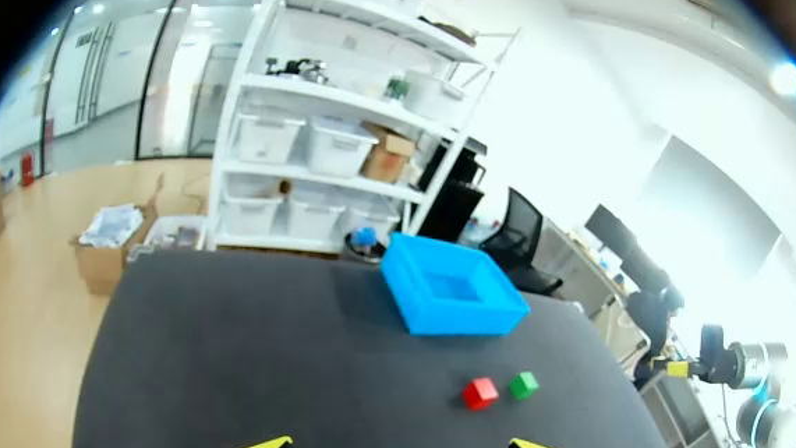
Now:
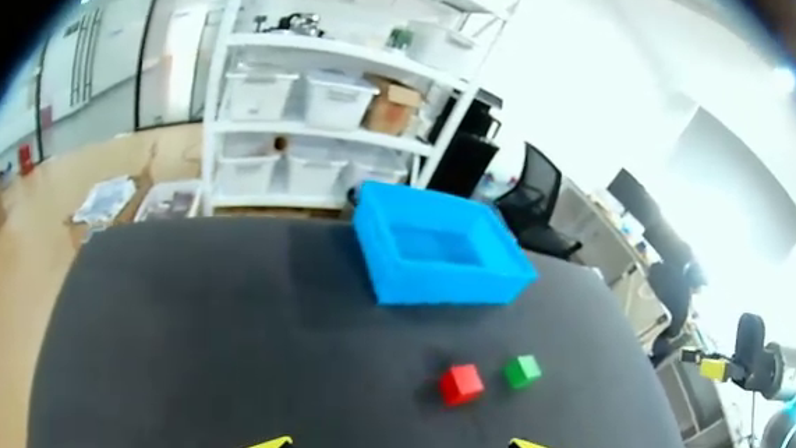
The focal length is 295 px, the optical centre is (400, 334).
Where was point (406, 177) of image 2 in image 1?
[397, 224]
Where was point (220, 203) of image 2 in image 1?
[224, 241]
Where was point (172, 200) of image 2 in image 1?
[176, 234]
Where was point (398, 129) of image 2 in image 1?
[392, 177]
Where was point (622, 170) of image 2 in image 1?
[599, 206]
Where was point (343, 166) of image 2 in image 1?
[341, 212]
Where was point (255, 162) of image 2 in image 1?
[259, 204]
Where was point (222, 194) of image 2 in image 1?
[226, 233]
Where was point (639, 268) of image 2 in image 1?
[617, 299]
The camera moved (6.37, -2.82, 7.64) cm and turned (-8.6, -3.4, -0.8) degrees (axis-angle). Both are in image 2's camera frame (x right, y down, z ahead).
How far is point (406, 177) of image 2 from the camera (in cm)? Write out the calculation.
Same point in image 1: (397, 224)
Lens distortion: too large to triangulate
Depth: about 158.7 cm
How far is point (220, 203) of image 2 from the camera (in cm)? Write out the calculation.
Same point in image 1: (224, 241)
Lens distortion: too large to triangulate
Depth: about 117.1 cm
